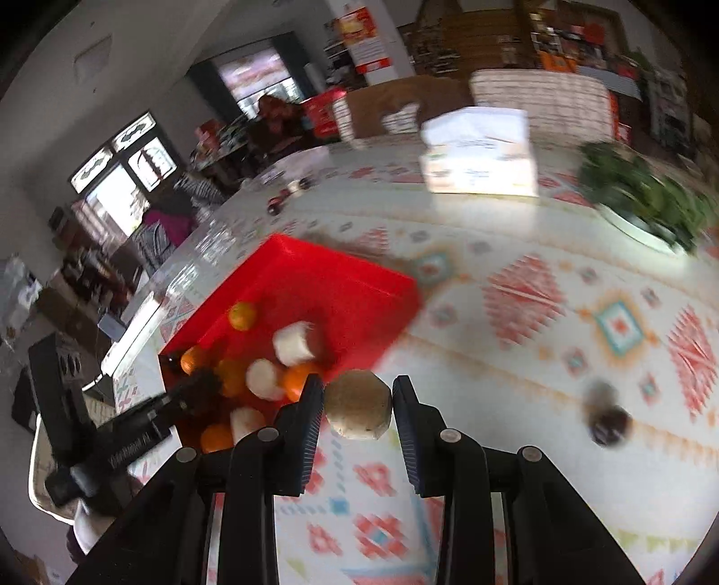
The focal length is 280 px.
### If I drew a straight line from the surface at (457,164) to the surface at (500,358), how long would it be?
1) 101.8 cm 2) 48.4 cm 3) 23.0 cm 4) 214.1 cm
3

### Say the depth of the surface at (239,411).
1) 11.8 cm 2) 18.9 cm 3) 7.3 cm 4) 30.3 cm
2

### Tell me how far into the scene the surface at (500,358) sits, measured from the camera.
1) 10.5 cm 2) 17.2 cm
2

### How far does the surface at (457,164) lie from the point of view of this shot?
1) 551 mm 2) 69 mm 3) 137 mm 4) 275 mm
4

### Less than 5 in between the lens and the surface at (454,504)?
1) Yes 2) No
1

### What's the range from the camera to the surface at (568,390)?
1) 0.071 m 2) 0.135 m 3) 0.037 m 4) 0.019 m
2

